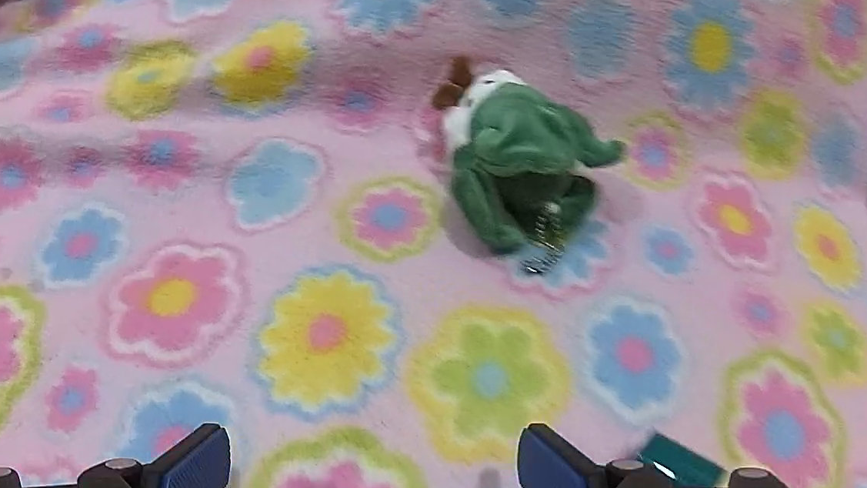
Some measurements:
[request] I need the width of the green plush toy.
[reply] 0.080 metres.
[request] Determine the distance from the green plush toy at (518, 161) to the flowered blanket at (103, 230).
[reply] 0.193 metres.
[request] How far back from the lens is the flowered blanket?
[reply] 0.254 metres.
